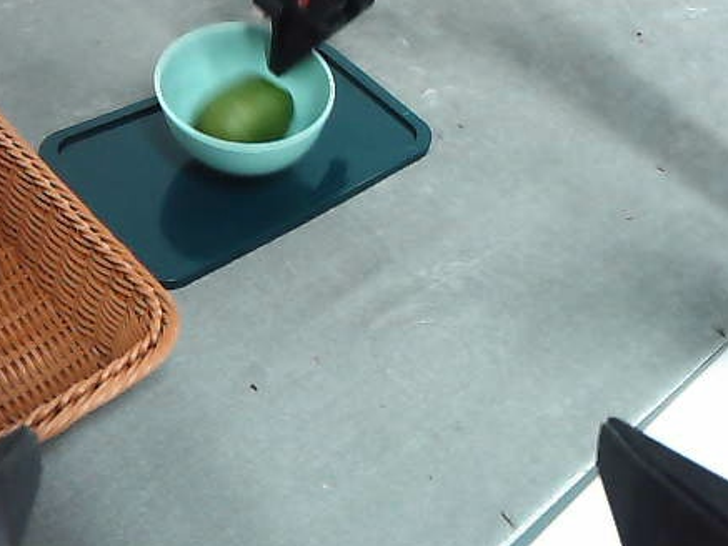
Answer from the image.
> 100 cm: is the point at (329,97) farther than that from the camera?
no
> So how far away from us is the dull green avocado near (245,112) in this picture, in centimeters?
52.1 cm
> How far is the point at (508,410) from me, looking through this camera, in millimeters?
461 mm
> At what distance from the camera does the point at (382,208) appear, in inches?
21.7 in
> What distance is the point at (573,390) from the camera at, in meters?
0.478 m
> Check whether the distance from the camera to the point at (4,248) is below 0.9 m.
yes
